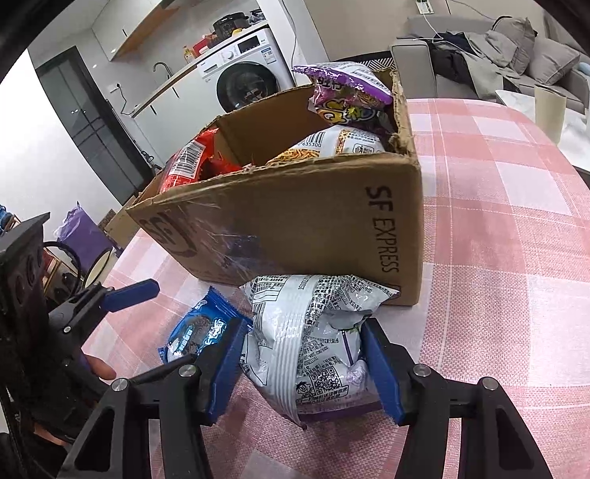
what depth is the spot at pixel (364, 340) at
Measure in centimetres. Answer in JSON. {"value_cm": 10.1}
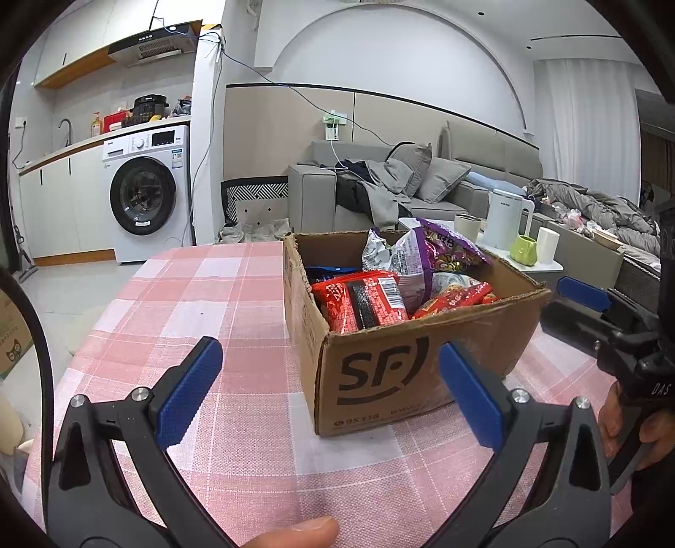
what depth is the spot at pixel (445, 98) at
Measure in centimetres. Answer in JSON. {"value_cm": 270.9}
